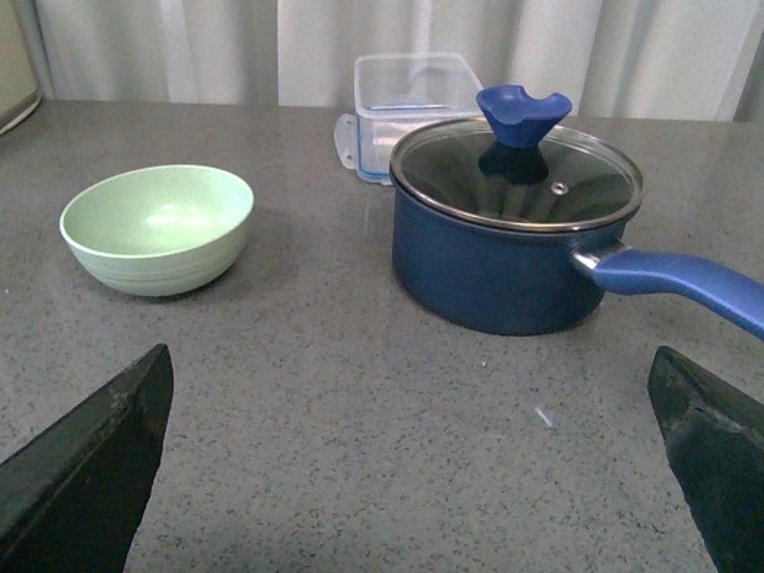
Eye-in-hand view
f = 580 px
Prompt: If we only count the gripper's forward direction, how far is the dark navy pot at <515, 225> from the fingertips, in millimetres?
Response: 217

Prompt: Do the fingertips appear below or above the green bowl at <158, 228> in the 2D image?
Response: Below.

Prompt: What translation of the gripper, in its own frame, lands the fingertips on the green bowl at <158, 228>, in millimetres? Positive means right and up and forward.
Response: -168, -166, 334

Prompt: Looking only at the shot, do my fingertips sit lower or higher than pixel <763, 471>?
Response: Higher.

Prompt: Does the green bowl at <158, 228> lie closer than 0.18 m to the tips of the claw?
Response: No.

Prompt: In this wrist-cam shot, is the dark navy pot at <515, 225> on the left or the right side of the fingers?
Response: right

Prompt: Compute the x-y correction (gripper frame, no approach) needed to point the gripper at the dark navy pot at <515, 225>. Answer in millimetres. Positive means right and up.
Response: 86, -96

